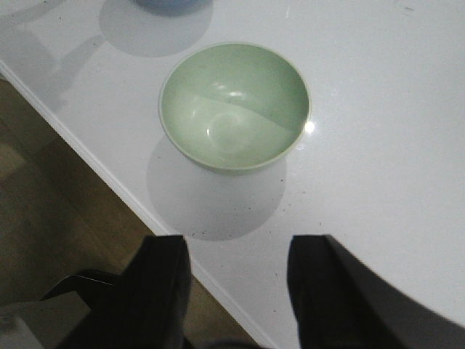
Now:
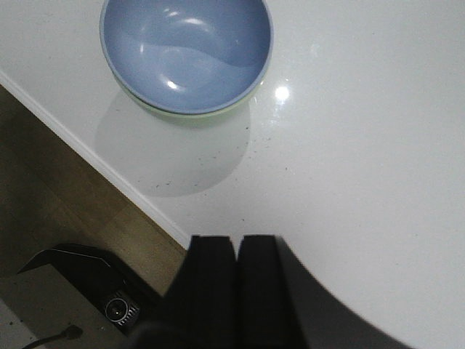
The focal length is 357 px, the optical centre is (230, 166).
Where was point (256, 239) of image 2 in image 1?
on the gripper
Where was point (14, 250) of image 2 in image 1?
[40, 273]
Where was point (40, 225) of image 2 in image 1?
[67, 250]
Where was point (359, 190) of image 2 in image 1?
[393, 250]
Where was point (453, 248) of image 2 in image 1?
out of view
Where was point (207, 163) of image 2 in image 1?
[242, 214]
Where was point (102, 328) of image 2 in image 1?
out of view
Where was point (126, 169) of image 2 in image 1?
[164, 215]
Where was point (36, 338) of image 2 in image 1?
out of view
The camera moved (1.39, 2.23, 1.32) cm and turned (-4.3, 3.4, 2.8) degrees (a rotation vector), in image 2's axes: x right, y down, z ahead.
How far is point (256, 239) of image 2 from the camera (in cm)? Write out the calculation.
Same point in image 1: it moves with the camera, so can't triangulate
Depth ~ 10.9 cm
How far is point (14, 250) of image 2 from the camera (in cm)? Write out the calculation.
Same point in image 1: (40, 273)
Lens distortion: small
Without the rotation = (40, 273) rotated by (4.3, -3.4, -2.8) degrees = (21, 257)
Shift in x = 21 - 14 = 7 px, too small to triangulate
Depth ~ 102.2 cm
